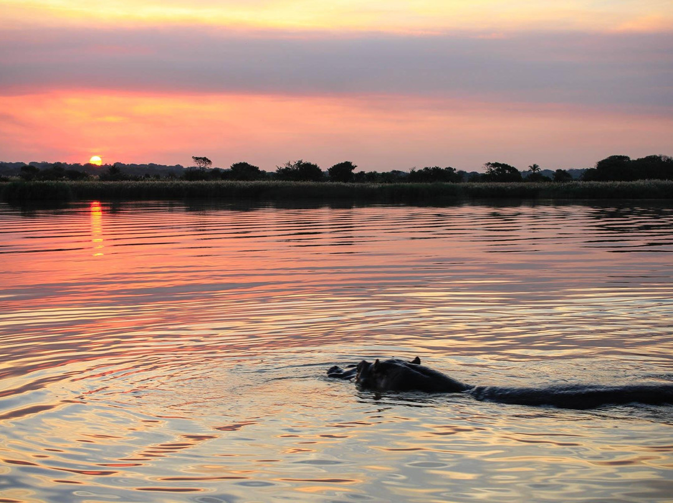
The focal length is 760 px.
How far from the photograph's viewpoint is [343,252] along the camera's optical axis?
22891 mm

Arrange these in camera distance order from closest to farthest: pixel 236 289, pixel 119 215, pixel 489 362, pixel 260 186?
pixel 489 362 → pixel 236 289 → pixel 119 215 → pixel 260 186

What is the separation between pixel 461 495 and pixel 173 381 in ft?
13.3

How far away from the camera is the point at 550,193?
2931 inches

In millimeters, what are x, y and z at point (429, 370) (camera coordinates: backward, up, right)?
(-7875, -1233, 956)

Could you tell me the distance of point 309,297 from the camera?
14.1 m

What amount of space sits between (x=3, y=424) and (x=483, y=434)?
428 cm

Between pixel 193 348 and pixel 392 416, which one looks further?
pixel 193 348

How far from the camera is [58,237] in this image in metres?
28.6

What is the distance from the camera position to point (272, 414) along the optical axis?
7172mm

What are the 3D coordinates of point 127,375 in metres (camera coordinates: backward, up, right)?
(-8.61, -1.40, -2.36)

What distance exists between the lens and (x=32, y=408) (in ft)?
24.3

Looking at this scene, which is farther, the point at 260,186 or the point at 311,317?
the point at 260,186

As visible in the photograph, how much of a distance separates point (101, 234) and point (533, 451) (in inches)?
1033

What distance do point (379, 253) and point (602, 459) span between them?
17010mm

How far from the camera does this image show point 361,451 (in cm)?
611

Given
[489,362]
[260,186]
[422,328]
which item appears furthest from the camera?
[260,186]

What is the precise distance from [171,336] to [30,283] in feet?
23.0

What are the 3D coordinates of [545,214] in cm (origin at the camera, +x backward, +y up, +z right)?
(-4512, 219, 1237)

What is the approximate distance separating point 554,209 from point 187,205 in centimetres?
2772

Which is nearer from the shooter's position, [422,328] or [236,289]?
[422,328]

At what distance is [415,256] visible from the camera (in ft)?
70.1

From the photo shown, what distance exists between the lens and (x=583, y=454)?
234 inches
